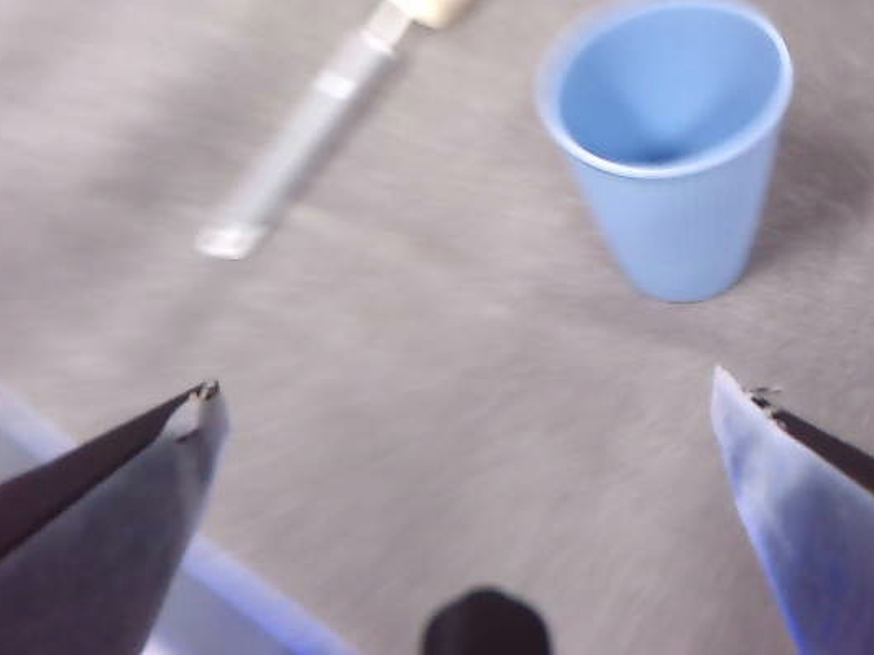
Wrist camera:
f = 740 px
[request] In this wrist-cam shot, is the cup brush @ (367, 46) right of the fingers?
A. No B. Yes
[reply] A. No
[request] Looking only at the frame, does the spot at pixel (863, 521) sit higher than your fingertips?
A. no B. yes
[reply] A. no
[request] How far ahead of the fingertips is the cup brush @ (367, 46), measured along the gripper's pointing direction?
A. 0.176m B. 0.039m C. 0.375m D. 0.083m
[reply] C. 0.375m
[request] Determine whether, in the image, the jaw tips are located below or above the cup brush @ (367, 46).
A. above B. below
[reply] B. below
